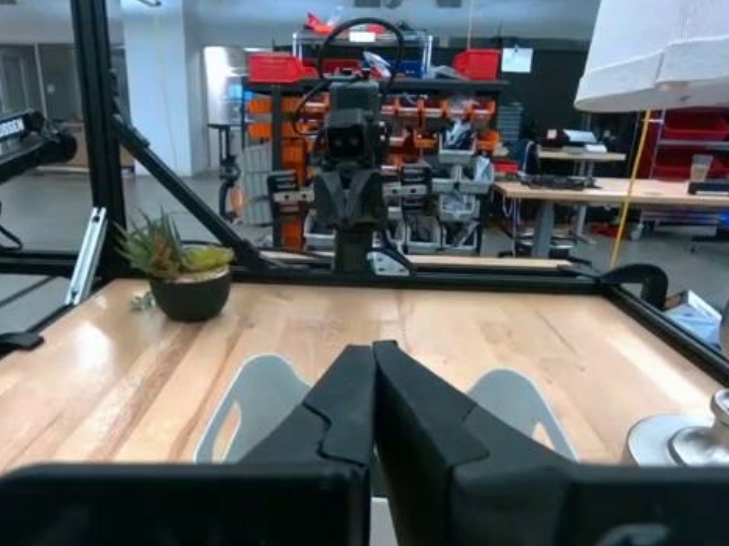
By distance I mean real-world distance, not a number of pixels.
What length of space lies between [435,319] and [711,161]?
108.73 inches

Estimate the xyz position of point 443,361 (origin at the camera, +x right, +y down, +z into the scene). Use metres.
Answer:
(0.080, 0.092, 0.531)

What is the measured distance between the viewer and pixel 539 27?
436.3 cm

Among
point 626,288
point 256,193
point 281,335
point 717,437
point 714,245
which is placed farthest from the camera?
point 714,245

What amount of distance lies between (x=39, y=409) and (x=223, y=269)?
0.249 meters

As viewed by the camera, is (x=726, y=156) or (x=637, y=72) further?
(x=726, y=156)

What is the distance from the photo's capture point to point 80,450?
1.173ft

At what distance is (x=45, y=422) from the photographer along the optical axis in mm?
384

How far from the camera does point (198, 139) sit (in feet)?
15.623

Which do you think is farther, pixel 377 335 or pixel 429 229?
pixel 429 229

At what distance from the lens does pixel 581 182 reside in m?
2.511

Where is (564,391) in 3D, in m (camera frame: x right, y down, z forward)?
(0.186, 0.111, 0.489)

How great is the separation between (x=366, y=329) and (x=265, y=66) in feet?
7.364

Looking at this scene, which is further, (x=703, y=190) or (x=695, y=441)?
(x=703, y=190)

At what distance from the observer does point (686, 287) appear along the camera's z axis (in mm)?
3170

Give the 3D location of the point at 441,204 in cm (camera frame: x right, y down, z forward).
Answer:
(33.7, -30.7, 229.7)

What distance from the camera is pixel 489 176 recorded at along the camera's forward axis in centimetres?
221.9

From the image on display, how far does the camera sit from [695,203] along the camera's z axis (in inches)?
89.97

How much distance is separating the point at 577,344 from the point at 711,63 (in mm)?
423

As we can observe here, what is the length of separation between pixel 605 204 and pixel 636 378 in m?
1.934

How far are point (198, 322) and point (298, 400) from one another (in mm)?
271

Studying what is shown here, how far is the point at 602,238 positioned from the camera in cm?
387.5

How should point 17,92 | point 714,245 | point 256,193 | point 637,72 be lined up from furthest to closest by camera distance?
point 17,92, point 714,245, point 256,193, point 637,72
